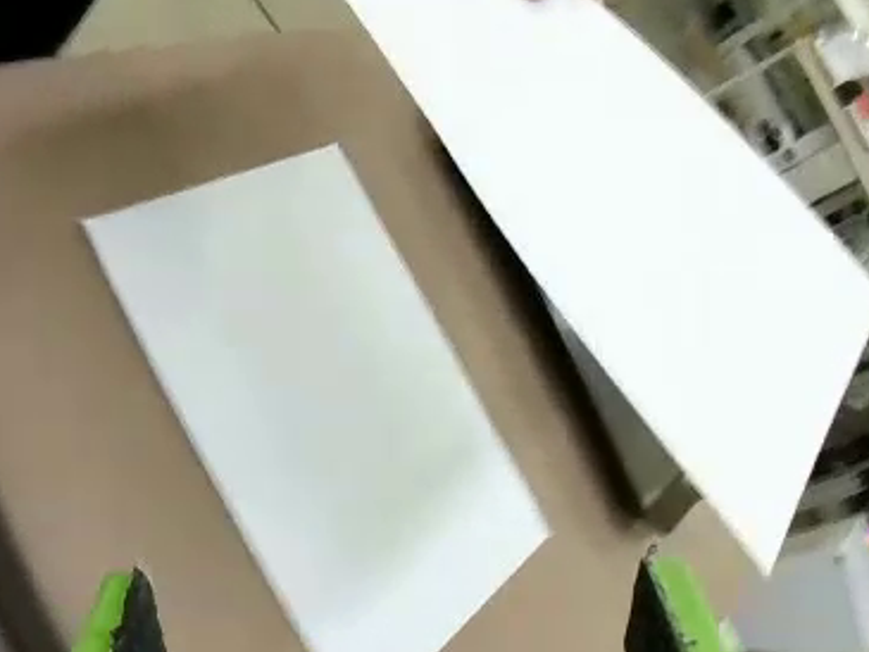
What depth would a depth sensor at the camera report for the sheet @ [379, 500] in millimetres? Return JSON. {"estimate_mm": 505}
I'd like the real length of the sheet @ [379, 500], please. Give it in millimetres. Return JSON. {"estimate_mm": 313}
